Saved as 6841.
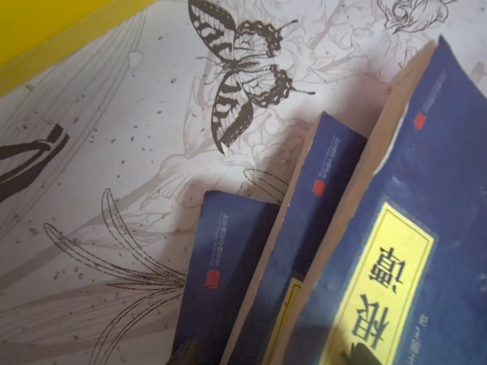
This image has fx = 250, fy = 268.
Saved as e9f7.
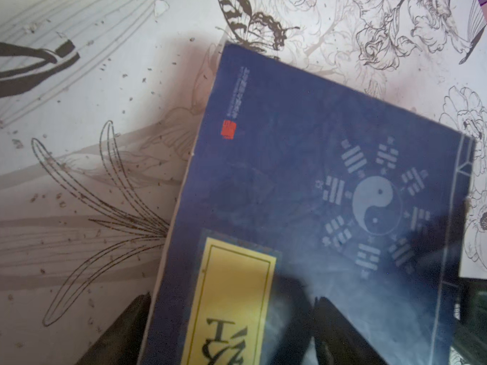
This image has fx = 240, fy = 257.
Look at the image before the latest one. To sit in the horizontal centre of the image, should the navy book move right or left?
left

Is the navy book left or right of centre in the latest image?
right

